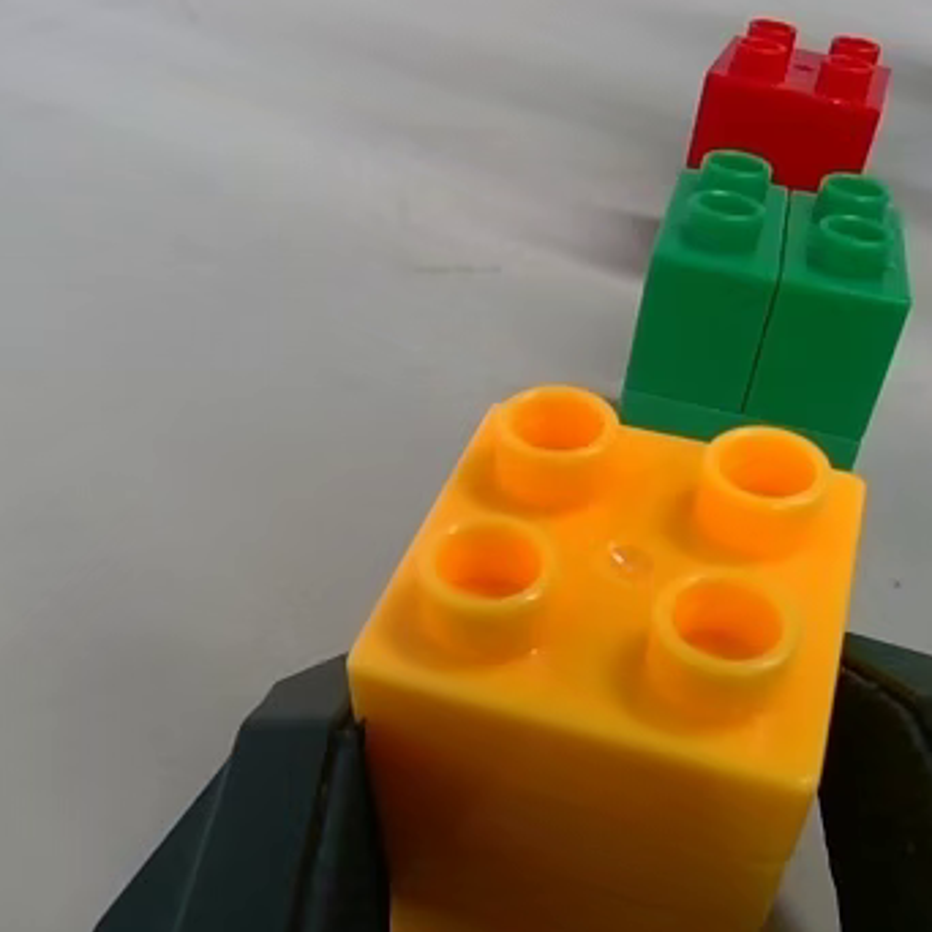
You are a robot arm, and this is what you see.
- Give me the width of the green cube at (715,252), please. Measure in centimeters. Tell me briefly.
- Edge to edge, the green cube at (715,252) spans 1.7 cm.
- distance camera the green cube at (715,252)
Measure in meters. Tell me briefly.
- The green cube at (715,252) lies at roughly 0.140 m from the camera.
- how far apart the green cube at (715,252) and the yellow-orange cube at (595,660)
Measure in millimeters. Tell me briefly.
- The distance from the green cube at (715,252) to the yellow-orange cube at (595,660) is 86 mm.
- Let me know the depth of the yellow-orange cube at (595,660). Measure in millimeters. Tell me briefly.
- The estimated depth of the yellow-orange cube at (595,660) from the camera is 75 mm.
